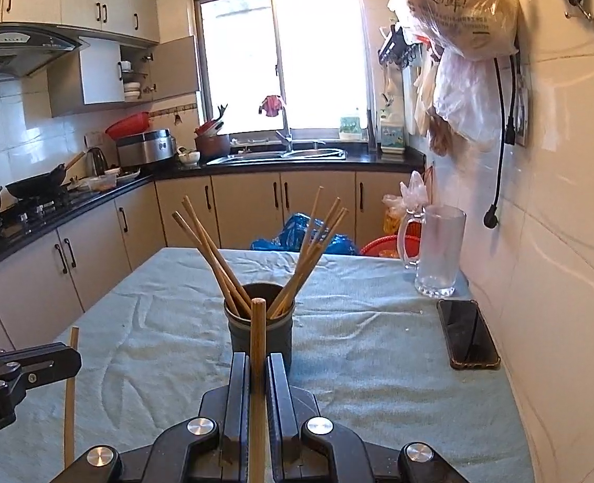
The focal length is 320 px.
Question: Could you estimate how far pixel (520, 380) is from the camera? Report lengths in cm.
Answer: I'd estimate 47.7 cm.

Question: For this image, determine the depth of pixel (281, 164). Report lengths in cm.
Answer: 156.6 cm or so.

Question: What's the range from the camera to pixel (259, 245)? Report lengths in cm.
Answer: It's 102.6 cm away.

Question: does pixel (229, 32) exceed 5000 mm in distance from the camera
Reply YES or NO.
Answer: NO

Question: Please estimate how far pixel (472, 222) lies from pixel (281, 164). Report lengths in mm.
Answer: ~979 mm

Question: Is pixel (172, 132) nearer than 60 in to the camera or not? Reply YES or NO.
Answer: NO

